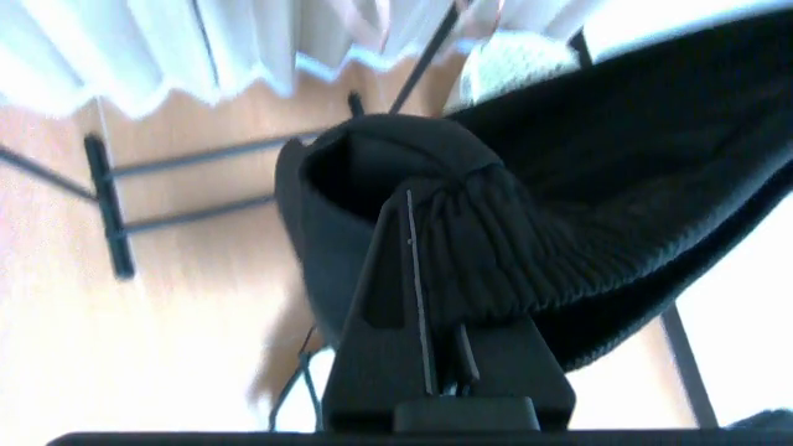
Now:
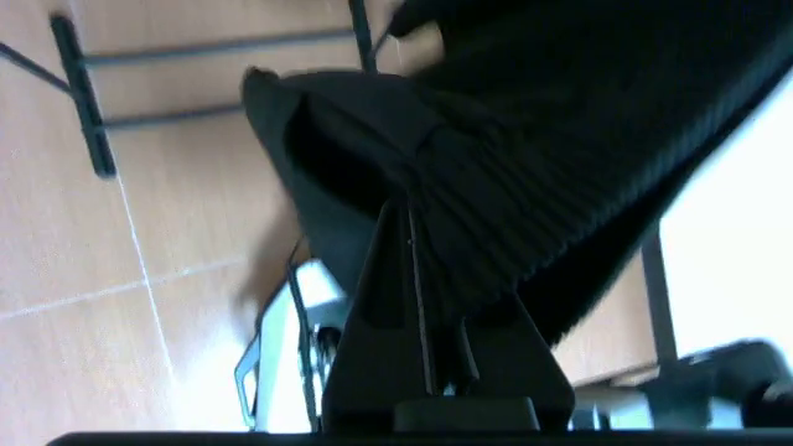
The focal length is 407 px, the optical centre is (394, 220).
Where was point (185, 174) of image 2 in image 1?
[200, 269]
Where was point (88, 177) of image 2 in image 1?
[107, 280]
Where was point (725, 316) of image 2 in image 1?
[761, 379]
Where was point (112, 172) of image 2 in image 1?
[130, 274]
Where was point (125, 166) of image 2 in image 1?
[144, 267]
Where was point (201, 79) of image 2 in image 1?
[216, 181]
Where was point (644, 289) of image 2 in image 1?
[669, 353]
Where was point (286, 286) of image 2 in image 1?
[300, 375]
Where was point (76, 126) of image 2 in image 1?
[100, 233]
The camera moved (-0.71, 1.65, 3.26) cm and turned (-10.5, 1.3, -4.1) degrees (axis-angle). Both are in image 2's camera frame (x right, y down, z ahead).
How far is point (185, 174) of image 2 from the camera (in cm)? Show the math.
In image 1: (200, 269)
Lens distortion: small
With the camera's turn undone = (200, 269) rotated by (10.5, -1.3, 4.1) degrees = (189, 180)
Parallax in y = 180 − 174 = 6 px, too small to triangulate
Estimated depth ≈ 107.5 cm
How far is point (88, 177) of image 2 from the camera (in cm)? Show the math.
In image 1: (107, 280)
Lens distortion: small
With the camera's turn undone = (107, 280) rotated by (10.5, -1.3, 4.1) degrees = (94, 184)
Parallax in y = 184 − 177 = 7 px, too small to triangulate
Estimated depth ≈ 101.2 cm
